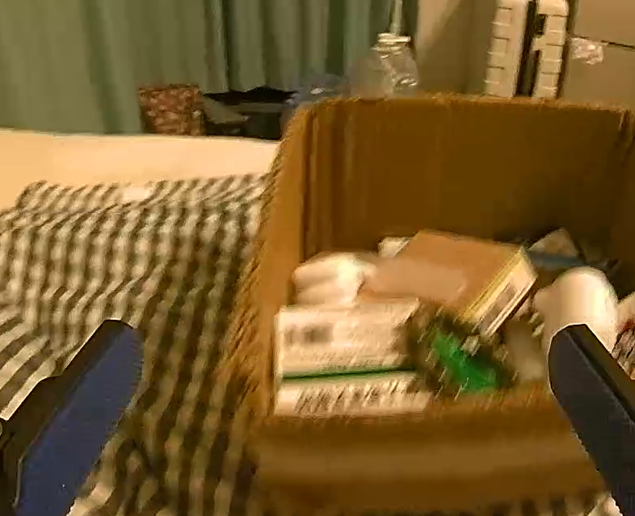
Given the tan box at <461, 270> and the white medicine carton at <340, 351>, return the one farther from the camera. tan box
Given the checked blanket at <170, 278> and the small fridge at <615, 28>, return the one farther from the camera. small fridge
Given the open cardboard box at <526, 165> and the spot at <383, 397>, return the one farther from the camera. open cardboard box at <526, 165>
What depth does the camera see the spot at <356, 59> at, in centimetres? 200.7
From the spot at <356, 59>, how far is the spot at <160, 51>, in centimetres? 83.3
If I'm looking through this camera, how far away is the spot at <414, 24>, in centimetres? 184.3
